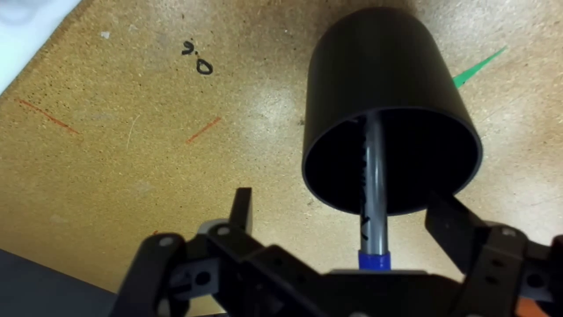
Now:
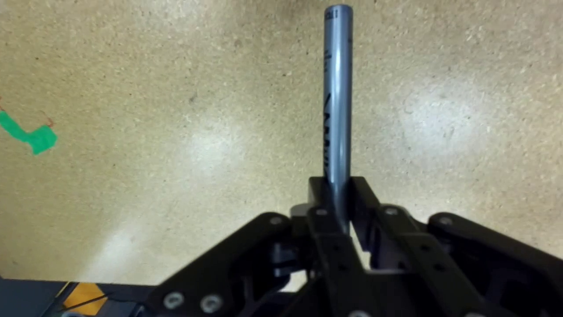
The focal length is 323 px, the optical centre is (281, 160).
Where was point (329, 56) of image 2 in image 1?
moved
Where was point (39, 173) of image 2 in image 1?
hidden
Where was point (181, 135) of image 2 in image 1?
[305, 223]
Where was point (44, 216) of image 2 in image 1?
hidden
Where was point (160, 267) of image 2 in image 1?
hidden
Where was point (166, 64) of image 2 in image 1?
[283, 190]
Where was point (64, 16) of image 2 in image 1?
[196, 181]
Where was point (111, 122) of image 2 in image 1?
hidden
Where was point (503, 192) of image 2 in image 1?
out of view
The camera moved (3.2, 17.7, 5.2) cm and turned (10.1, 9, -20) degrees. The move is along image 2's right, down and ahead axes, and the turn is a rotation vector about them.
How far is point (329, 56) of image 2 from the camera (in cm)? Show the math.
In image 1: it moved, so can't triangulate
Depth ~ 14.6 cm
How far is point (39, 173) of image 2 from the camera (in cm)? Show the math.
In image 1: hidden, so can't triangulate
Depth ~ 44.1 cm
